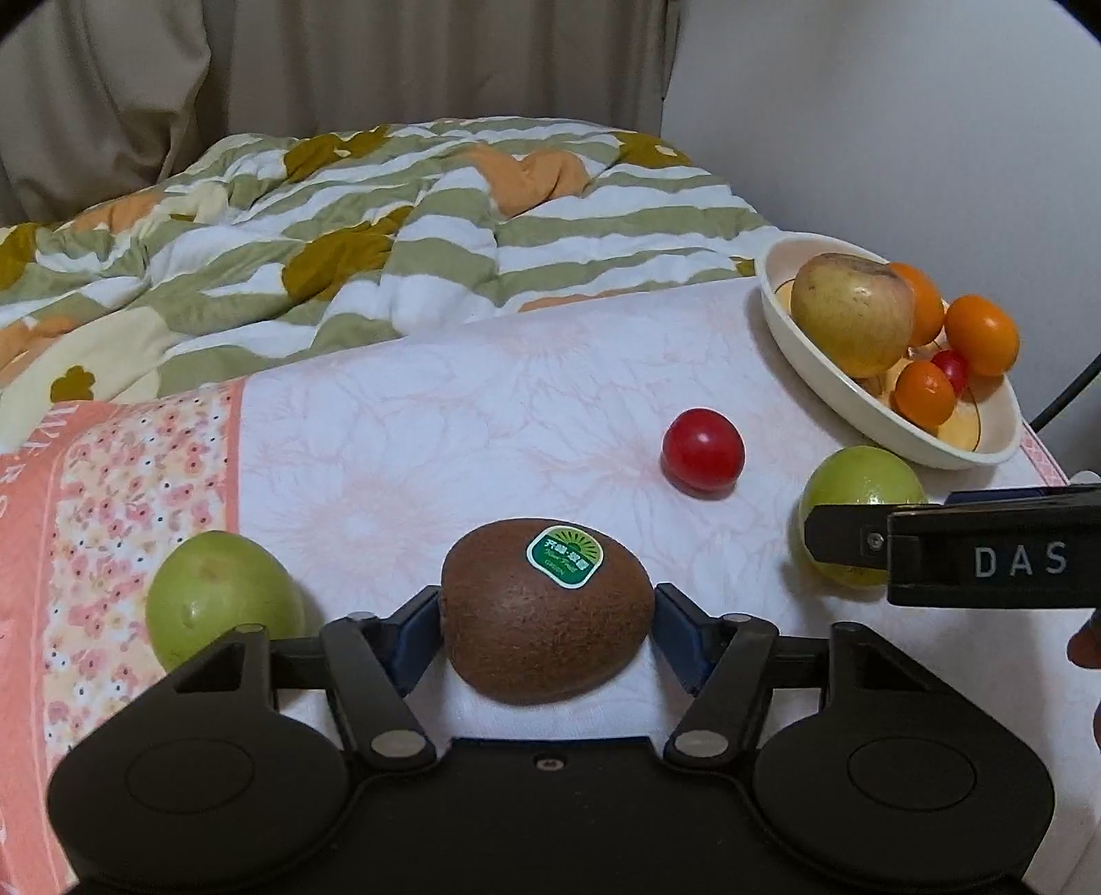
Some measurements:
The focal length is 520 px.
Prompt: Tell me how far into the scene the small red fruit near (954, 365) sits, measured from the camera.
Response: Approx. 240 millimeters.

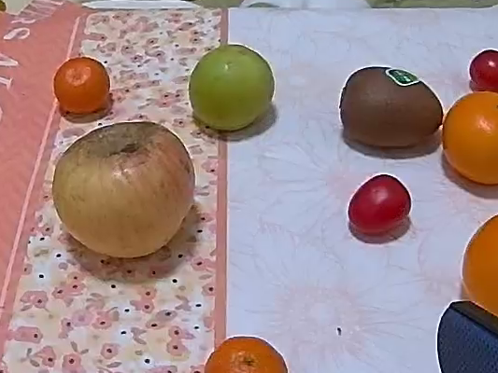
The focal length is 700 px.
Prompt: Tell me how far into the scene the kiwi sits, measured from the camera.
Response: Approx. 397 millimeters.

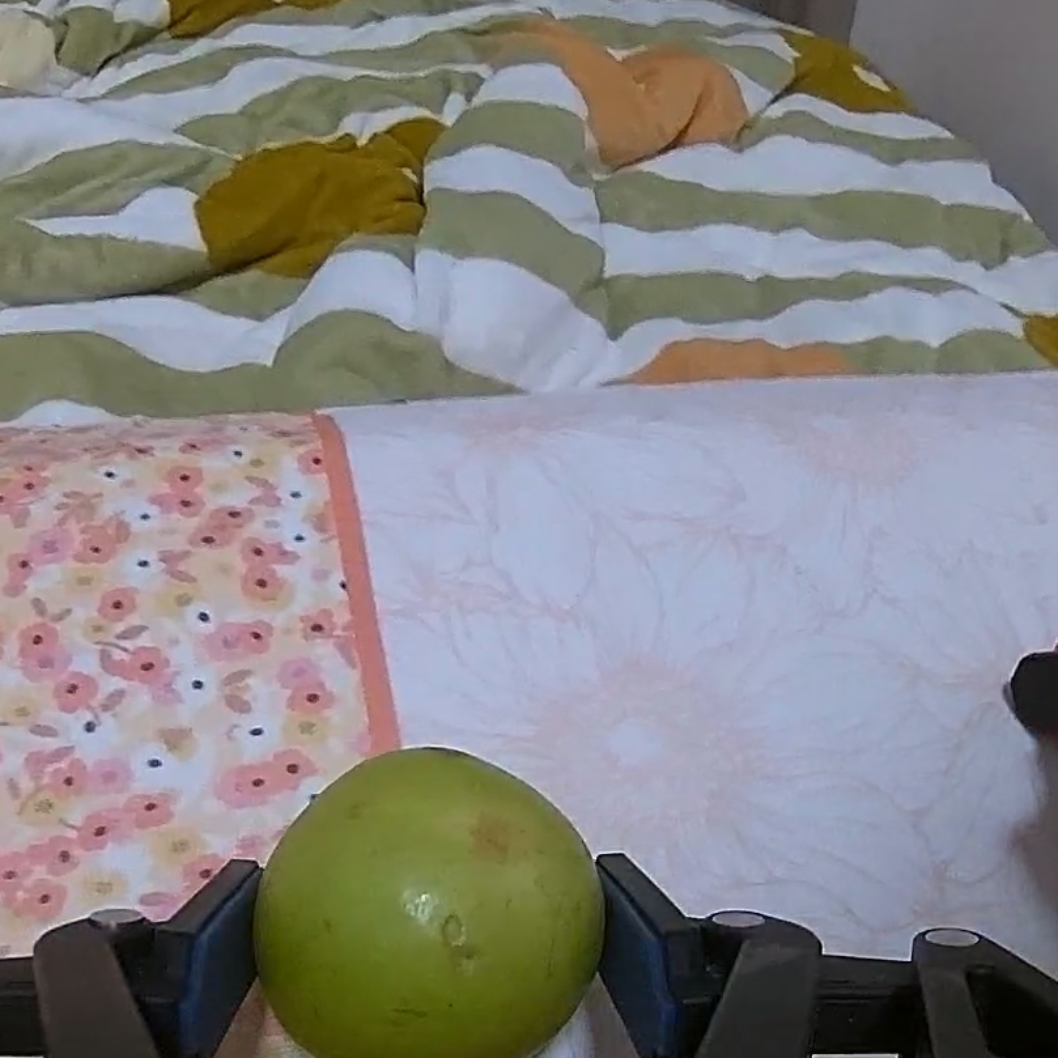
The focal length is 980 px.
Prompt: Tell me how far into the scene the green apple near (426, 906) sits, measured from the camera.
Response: Approx. 120 millimeters.

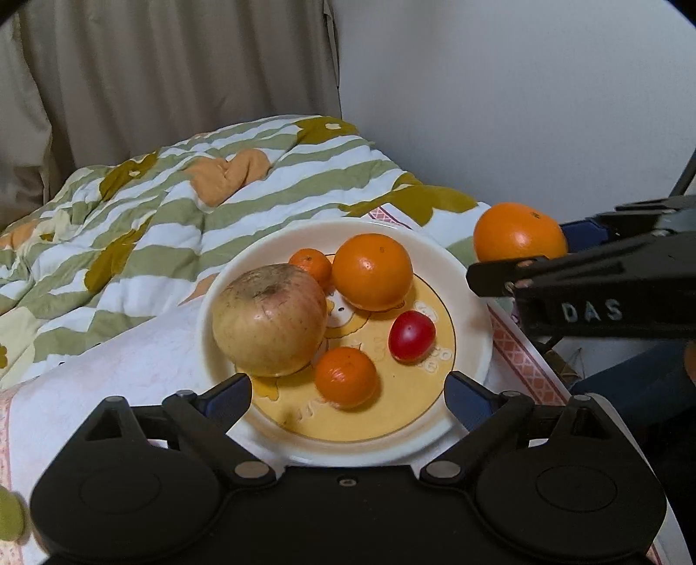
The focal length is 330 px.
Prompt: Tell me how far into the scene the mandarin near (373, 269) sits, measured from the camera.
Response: Approx. 217 millimeters.

